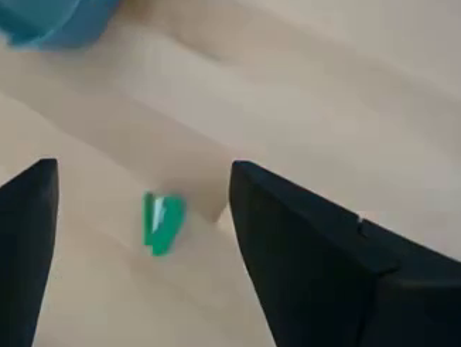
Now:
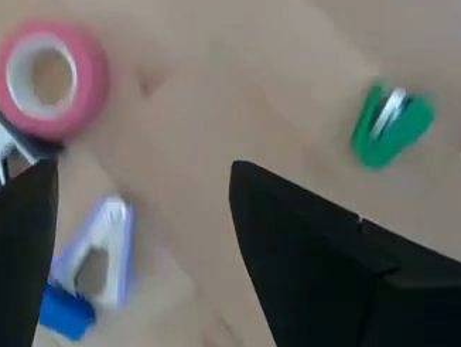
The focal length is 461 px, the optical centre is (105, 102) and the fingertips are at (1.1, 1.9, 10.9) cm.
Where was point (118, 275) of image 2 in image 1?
out of view
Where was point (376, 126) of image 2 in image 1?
[154, 224]
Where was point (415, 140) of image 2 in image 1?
[181, 226]
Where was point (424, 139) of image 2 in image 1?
[187, 223]
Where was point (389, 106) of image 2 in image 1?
[157, 207]
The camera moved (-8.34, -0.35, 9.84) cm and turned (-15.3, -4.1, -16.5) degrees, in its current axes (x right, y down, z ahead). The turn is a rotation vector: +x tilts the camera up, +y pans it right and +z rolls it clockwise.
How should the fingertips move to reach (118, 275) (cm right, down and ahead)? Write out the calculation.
Same point in image 1: out of view, so can't triangulate
Estimated depth ≈ 25.3 cm
Right of the camera = (x - centre x) · depth / focal length = (118 - 105) · 25.3 / 461 = 0.7 cm
Down from the camera = (y - centre y) · depth / focal length = (275 - 102) · 25.3 / 461 = 9.5 cm
From the fingertips = (right, down, depth) - fingertips = (0.7, 9.5, 25.3) - (1.1, 1.9, 10.9) = (-0.4, 7.6, 14.4) cm
Between the fingers? no
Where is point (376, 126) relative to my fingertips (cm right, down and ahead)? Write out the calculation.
Same point in image 1: (154, 224)
Lens distortion: small
Without the rotation = (154, 224) rotated by (15.3, 4.1, 16.5) degrees = (167, 113)
Parallax in x = 167 - 376 = -209 px
Pixels from centre = 167 - 105 = 62 px
Depth = (focal length · move right - pixels from centre · move ahead) / parallax = (461 · (-8.34) - 62 · 9.84) / (-209) = (-3844.74 - 610.08) / (-209) = -4454.82 / (-209) = 21.3 cm
Right of the camera ≈ 12.7 cm
Down from the camera ≈ 1.1 cm
From the fingertips = (right, down, depth) - fingertips = (12.7, 1.1, 21.3) - (1.1, 1.9, 10.9) = (11.6, -0.8, 10.4) cm
Between the fingers? no
